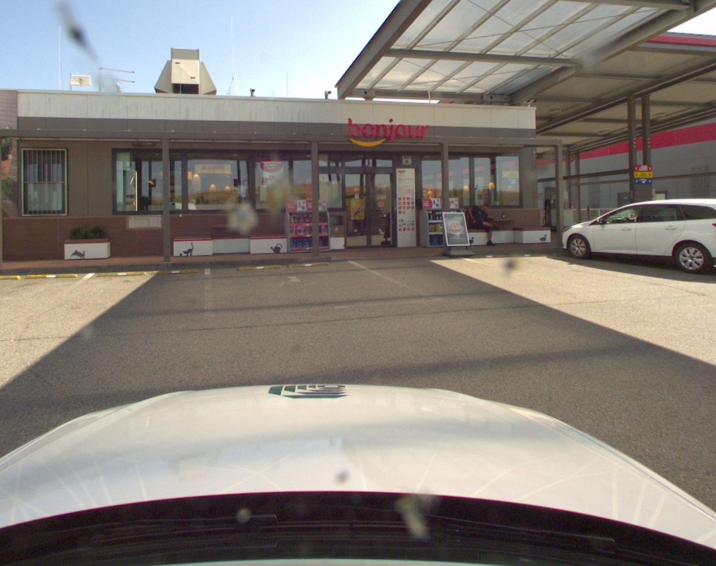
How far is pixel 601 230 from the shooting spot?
475 inches

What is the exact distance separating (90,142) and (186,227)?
3344 millimetres

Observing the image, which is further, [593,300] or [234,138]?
[234,138]

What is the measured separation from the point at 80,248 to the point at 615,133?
2886 cm

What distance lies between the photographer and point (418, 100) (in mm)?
14182

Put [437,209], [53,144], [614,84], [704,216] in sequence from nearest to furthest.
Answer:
[704,216] → [53,144] → [437,209] → [614,84]

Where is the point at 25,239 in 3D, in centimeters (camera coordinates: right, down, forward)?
(-848, -103, 1098)

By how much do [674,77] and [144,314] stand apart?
20104 mm

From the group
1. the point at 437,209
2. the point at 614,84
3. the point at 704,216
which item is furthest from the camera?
the point at 614,84

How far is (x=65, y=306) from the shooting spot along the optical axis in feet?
22.5

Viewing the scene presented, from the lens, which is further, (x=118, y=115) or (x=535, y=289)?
(x=118, y=115)

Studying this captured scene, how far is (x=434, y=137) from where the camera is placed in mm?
12651

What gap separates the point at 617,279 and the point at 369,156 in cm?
915

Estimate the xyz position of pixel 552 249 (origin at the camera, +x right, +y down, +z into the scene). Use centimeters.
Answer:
(538, -105, 1411)

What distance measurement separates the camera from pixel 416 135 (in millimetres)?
12414

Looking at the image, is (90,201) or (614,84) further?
(614,84)

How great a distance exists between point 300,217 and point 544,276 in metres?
6.38

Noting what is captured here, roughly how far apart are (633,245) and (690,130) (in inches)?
1012

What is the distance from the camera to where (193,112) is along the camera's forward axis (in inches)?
470

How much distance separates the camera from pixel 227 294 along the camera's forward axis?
25.6 feet

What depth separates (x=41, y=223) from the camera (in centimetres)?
1104

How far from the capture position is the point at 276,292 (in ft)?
26.4

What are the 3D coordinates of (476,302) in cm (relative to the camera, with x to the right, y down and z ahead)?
(170, 24, 744)
